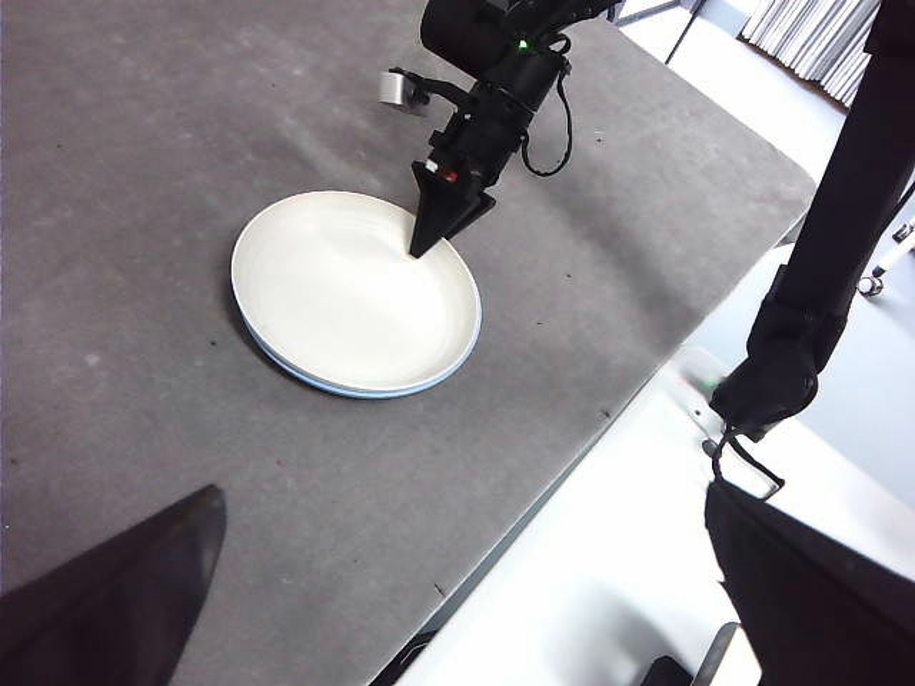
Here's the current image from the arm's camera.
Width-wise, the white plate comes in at 8.1in.
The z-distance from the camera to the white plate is 21.3in.
